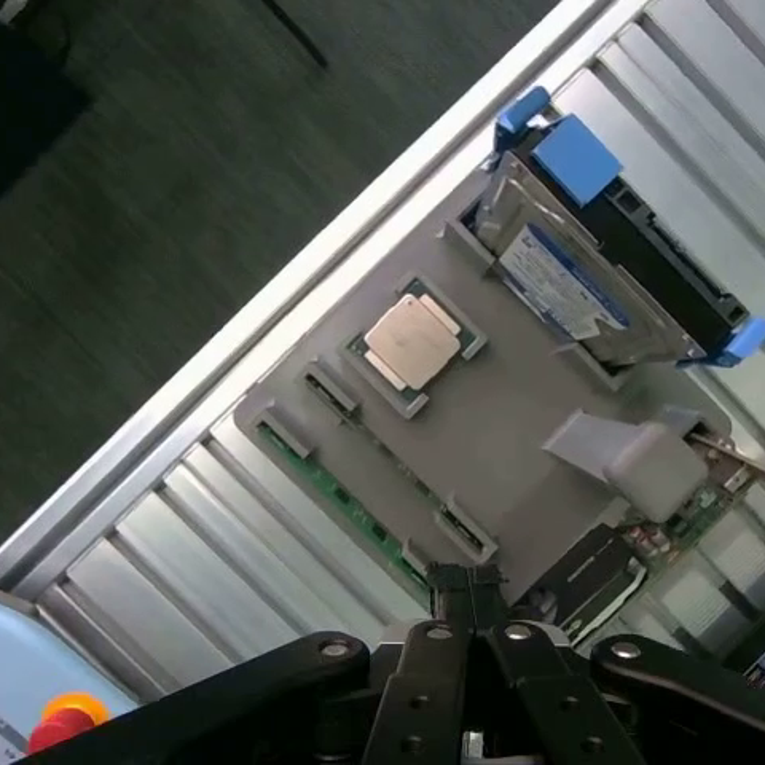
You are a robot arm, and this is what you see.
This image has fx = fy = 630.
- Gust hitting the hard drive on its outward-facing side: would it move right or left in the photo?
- left
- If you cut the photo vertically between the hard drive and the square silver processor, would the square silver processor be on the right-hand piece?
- no
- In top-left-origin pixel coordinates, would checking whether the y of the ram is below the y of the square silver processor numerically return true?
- no
